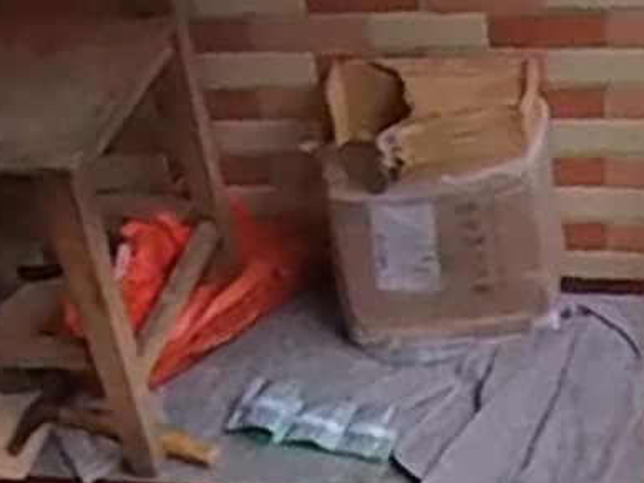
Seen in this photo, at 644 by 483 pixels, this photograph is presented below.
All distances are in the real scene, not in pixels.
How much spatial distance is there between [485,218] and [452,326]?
0.511 ft

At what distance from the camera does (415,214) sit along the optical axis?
1530 mm

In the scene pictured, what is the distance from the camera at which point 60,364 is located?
1531 mm

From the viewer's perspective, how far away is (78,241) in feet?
4.38

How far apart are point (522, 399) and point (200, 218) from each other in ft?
1.69

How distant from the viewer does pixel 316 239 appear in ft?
5.63

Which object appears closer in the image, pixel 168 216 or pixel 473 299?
pixel 473 299

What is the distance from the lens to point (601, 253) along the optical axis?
1721 millimetres

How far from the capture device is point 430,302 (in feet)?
5.18

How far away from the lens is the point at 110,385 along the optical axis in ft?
4.83

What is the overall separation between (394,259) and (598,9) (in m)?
0.40

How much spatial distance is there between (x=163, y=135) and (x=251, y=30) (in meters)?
0.20

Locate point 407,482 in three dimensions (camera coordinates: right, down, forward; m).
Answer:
(0.097, 0.269, 1.448)

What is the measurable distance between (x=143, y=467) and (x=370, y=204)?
400 mm

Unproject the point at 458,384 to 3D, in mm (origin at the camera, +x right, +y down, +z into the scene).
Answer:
(165, 171, 1540)

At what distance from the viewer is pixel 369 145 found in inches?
59.07

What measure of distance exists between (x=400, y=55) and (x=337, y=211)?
24.1 centimetres

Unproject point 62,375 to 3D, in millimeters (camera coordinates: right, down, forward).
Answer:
(-304, 158, 1558)

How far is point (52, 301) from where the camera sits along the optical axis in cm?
184.8
